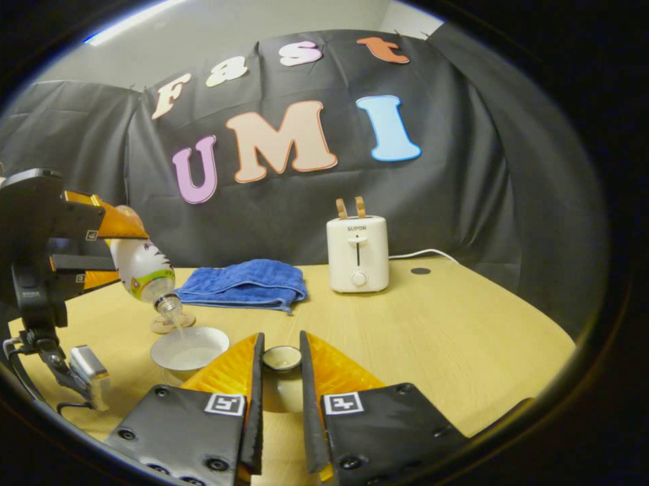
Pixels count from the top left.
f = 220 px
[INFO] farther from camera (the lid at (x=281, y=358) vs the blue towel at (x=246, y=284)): The blue towel
